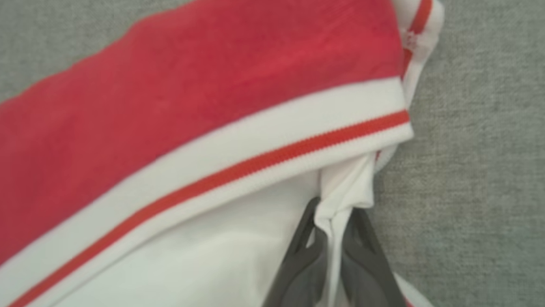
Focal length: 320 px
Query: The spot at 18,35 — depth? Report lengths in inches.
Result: approx. 5.8 in
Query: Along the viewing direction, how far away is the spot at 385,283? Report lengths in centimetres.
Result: approx. 6.2 cm
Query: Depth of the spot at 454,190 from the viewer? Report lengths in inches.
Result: approx. 3.2 in
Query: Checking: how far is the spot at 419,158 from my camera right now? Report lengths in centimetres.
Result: approx. 8.5 cm
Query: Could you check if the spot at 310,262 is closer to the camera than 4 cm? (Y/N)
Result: N
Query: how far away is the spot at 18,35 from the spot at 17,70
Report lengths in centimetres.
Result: approx. 1.6 cm
